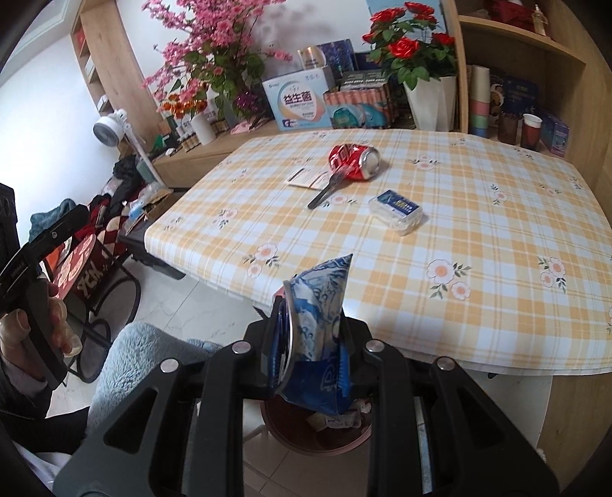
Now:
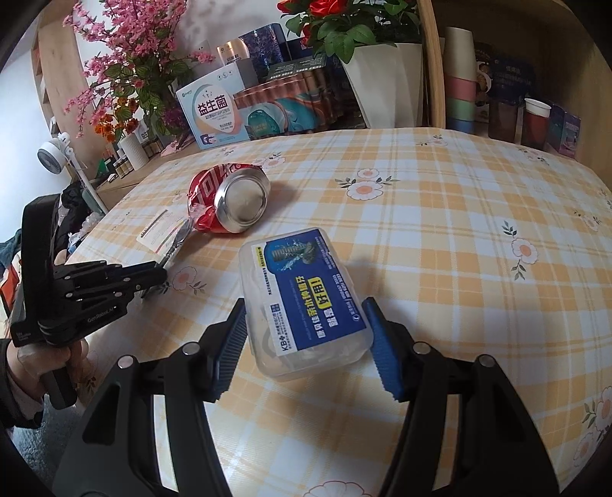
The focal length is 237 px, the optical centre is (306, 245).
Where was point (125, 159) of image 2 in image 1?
[192, 134]
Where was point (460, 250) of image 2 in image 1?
[469, 192]
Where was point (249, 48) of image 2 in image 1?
[326, 56]
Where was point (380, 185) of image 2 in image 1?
[432, 164]
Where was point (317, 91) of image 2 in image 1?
[386, 100]
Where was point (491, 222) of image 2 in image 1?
[485, 184]
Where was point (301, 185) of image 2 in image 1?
[390, 160]
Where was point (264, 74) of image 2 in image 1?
[338, 78]
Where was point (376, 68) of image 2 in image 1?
[426, 92]
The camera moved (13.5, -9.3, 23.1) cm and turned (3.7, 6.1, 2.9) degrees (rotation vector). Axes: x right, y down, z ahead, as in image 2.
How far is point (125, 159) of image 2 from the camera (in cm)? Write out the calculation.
Same point in image 1: (192, 134)
Lens distortion: too large to triangulate
Depth by eye: about 98.0 cm
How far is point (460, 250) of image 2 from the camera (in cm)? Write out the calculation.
Same point in image 1: (469, 192)
Lens distortion: too large to triangulate
Depth by eye: about 16.2 cm
